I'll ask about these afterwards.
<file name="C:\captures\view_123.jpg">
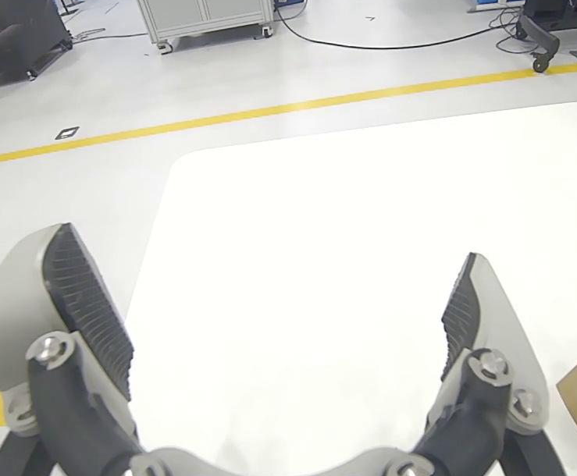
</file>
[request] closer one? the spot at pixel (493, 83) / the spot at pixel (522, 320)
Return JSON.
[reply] {"answer": "spot at pixel (522, 320)"}
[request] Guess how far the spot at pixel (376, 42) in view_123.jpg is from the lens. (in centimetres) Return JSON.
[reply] {"answer_cm": 248.2}
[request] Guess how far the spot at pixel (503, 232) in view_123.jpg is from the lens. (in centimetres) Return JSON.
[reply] {"answer_cm": 31.1}
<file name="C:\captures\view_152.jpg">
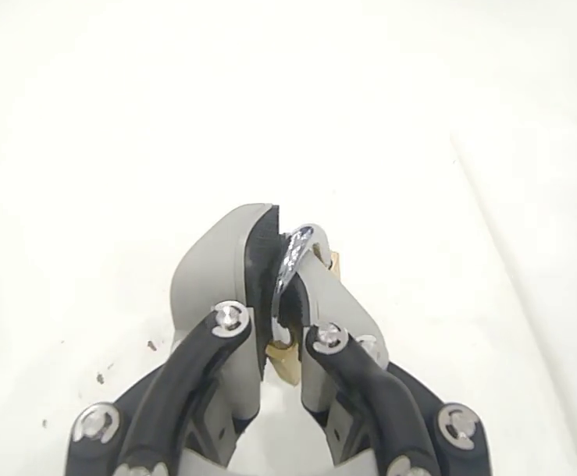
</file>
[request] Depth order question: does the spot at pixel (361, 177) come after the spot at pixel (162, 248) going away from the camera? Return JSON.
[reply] {"answer": true}
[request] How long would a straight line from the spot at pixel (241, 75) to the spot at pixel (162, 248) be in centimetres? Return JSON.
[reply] {"answer_cm": 13.2}
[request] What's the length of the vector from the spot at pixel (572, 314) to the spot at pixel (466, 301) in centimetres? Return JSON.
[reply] {"answer_cm": 6.2}
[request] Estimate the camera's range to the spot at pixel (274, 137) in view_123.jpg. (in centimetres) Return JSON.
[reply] {"answer_cm": 183.1}
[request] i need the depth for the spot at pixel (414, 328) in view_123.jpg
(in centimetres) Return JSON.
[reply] {"answer_cm": 26.5}
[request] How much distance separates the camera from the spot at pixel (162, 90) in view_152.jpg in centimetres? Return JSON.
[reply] {"answer_cm": 23.2}
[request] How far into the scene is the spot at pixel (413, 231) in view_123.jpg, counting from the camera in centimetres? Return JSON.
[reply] {"answer_cm": 32.7}
